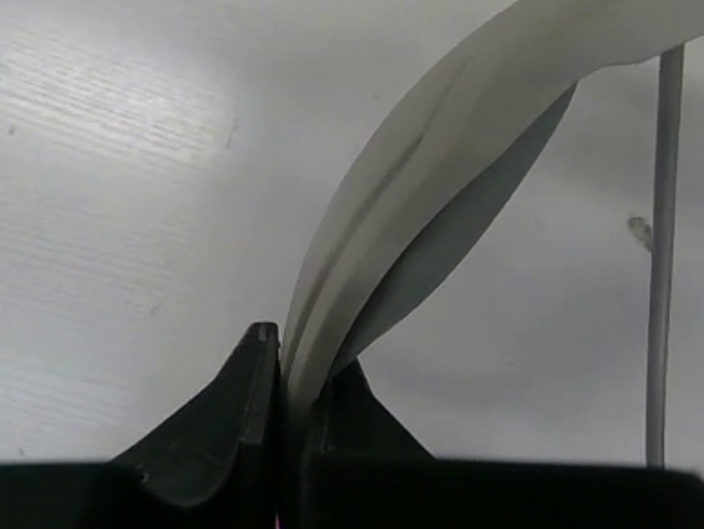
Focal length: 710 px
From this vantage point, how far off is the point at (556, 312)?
about 41.2 centimetres

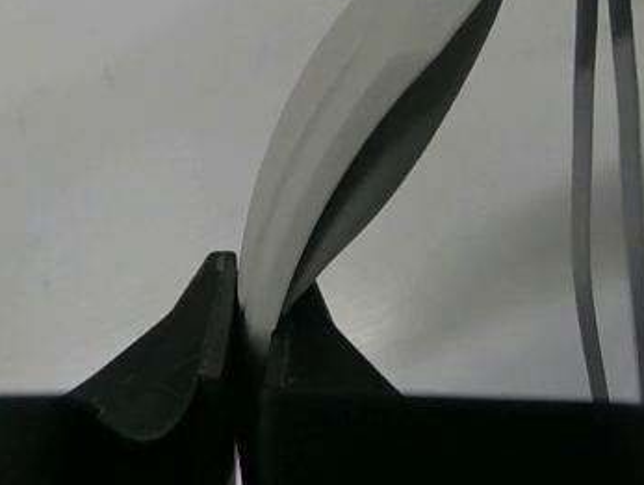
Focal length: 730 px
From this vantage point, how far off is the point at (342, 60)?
about 10.7 centimetres

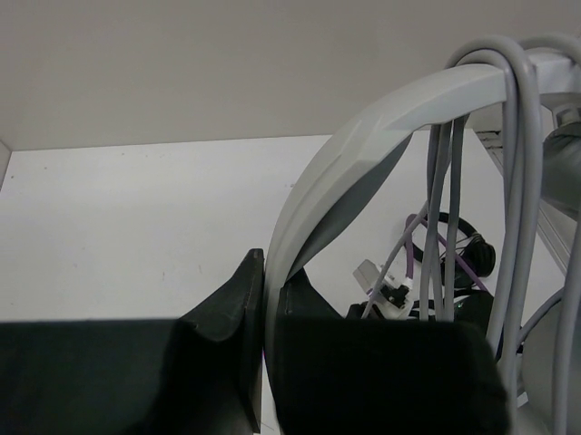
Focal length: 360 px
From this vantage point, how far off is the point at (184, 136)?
about 78.8 centimetres

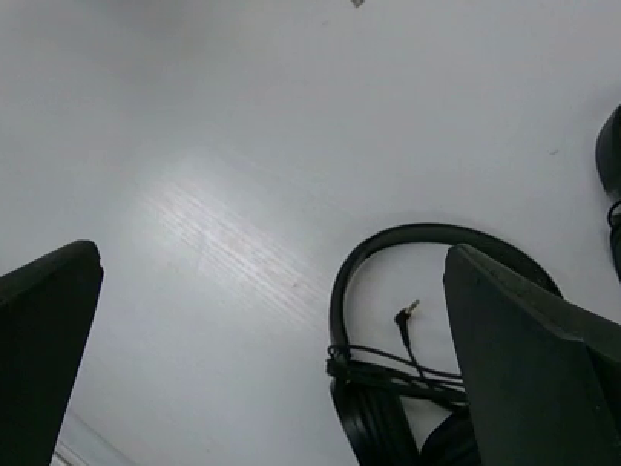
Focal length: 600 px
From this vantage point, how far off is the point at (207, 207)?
about 44.8 centimetres

